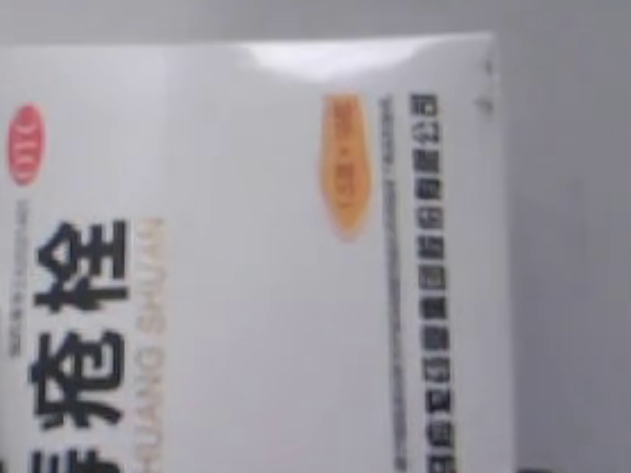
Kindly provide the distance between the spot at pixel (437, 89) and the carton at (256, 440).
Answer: 3.8cm
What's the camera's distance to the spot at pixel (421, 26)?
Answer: 16.5cm
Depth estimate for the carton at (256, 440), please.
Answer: 10.2cm
